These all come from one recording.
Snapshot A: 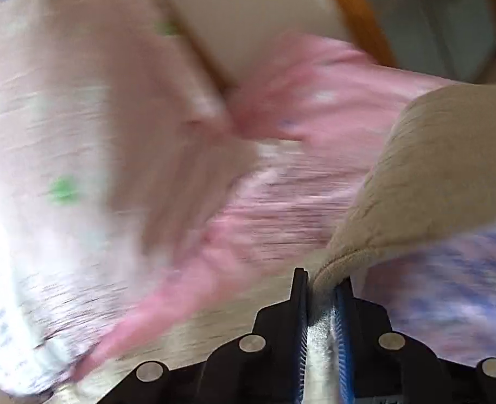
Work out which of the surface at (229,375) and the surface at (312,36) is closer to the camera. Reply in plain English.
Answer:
The surface at (229,375) is closer to the camera.
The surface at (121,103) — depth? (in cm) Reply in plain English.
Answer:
Roughly 23.5 cm from the viewpoint.
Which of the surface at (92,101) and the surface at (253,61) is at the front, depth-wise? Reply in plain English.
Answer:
The surface at (92,101), by the look of it.
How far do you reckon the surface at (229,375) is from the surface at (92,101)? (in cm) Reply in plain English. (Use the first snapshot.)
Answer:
Straight line: 22.4 cm.
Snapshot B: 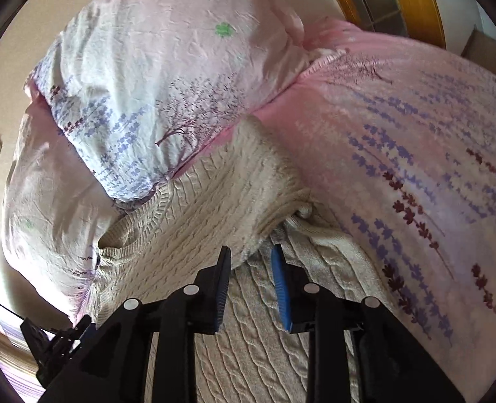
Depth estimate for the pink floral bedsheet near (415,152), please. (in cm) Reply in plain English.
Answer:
Its depth is about 11.6 cm.
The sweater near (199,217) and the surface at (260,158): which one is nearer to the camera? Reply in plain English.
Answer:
Going with the surface at (260,158).
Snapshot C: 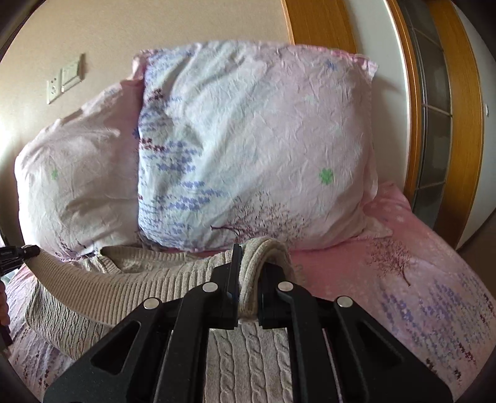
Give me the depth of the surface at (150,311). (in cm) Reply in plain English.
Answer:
The camera is 5.9 cm from the surface at (150,311).
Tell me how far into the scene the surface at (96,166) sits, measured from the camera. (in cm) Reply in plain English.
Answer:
Around 24.8 cm.
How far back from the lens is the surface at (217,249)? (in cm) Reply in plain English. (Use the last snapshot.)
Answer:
I'd say 30.2 cm.
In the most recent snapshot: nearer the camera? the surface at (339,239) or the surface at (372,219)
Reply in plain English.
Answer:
The surface at (339,239) is closer.
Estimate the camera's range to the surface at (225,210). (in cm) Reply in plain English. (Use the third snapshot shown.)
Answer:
I'd say 26.0 cm.
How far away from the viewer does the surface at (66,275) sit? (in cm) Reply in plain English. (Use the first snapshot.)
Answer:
That's 24.8 cm.
